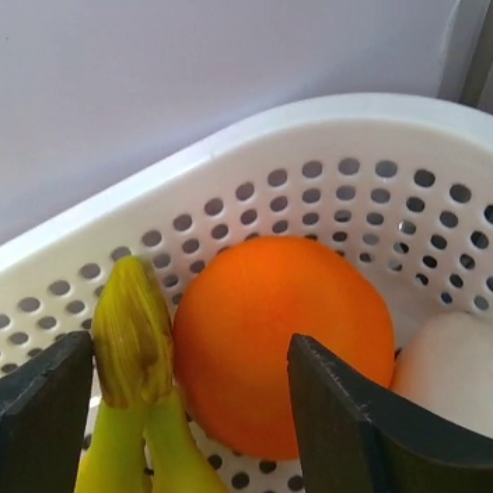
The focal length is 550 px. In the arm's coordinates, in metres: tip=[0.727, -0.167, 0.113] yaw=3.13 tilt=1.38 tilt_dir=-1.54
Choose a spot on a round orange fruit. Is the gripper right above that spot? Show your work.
Round orange fruit: at (272, 289)
Going straight down, the gripper lands at: (209, 387)
Offset right in the image ≈ 0.023 m
Offset up in the image ≈ 0.025 m
Image right, in the arm's axes = (cos(yaw), sin(yaw)) = (cos(3.13), sin(3.13)) = (-1.000, 0.012)
Image up, in the arm's axes = (-sin(yaw), cos(yaw)) = (-0.012, -1.000)
Move = offset right × image right + offset up × image up = 0.023 × (-1.000, 0.012) + 0.025 × (-0.012, -1.000) = (-0.023, -0.025) m
Target = tip + move = (0.727, -0.167) + (-0.023, -0.025) = (0.704, -0.192) m
Length of the move = √((-0.023)² + (-0.025)²) = 0.034 m
Lined up (within 0.02 m)? 0.034 ≥ 0.02, so no
